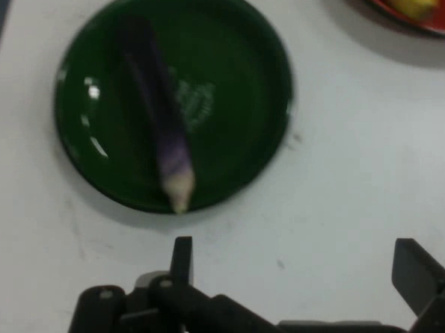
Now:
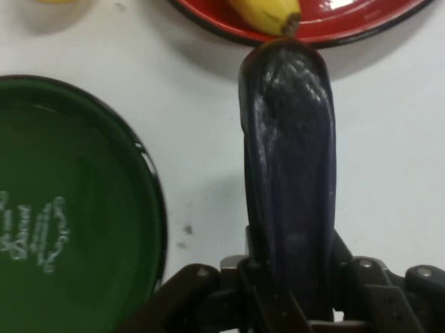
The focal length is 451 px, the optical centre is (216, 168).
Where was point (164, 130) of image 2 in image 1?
[301, 56]
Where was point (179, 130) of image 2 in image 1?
[312, 60]
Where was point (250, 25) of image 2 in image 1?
[393, 3]
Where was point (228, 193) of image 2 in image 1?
[332, 114]
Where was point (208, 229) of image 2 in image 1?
[308, 134]
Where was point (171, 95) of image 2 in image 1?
[315, 34]
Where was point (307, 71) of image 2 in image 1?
out of view
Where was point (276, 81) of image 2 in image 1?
out of view
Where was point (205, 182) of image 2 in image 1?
[318, 101]
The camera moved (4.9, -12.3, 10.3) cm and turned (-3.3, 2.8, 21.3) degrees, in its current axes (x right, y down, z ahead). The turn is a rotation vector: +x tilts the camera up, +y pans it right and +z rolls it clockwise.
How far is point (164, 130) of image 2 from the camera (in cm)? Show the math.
Same point in image 1: (301, 56)
Lens distortion: small
With the camera's turn undone = (301, 56) rotated by (3.3, -2.8, -21.3) degrees = (228, 10)
Disparity in y = 10 - 130 = -120 px
Pixels from centre = 10 - 168 = -158 px
Depth = (focal length * move down - pixels from centre * move ahead) / disparity = (451 * (-12.3) - (-158) * 10.3) / (-120) = (-5547.3 - (-1627.4)) / (-120) = -3919.9 / (-120) = 32.7 cm
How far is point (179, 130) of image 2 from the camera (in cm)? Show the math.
Same point in image 1: (312, 60)
Lens distortion: small
With the camera's turn undone = (312, 60) rotated by (3.3, -2.8, -21.3) degrees = (240, 10)
Disparity in y = 10 - 130 = -120 px
Pixels from centre = 10 - 168 = -158 px
Depth = (focal length * move down - pixels from centre * move ahead) / disparity = (451 * (-12.3) - (-158) * 10.3) / (-120) = (-5547.3 - (-1627.4)) / (-120) = -3919.9 / (-120) = 32.7 cm
